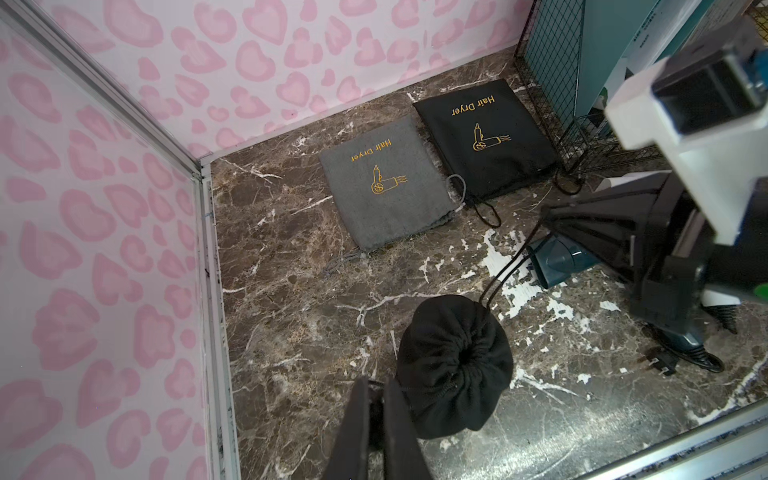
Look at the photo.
- Can you estimate how wide the grey pouch near (385, 181) actually is?
- 20.3 cm
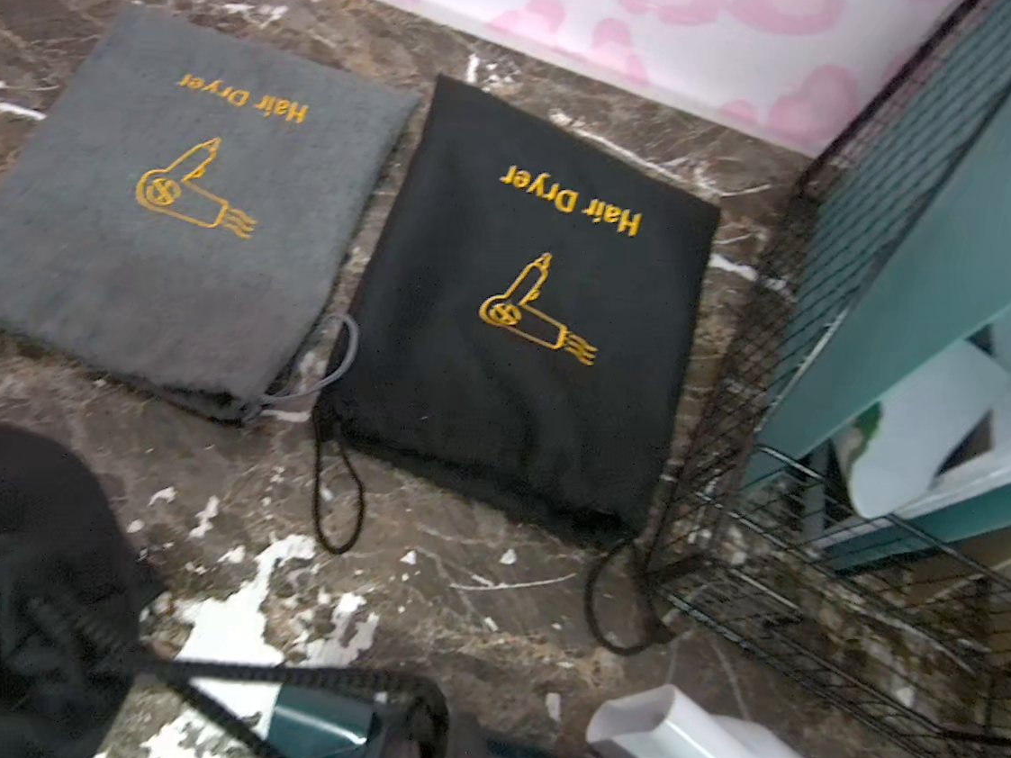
- Can you estimate how wide the fabric near (155, 242) actually is?
- 19.8 cm
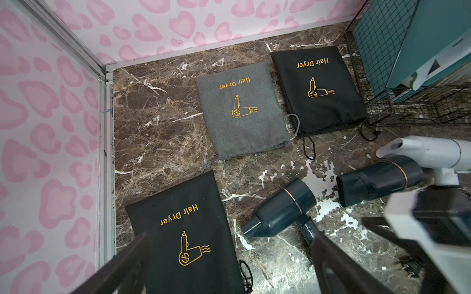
- Can you estimate how wide the black pouch near (322, 97) actually is?
- 19.7 cm
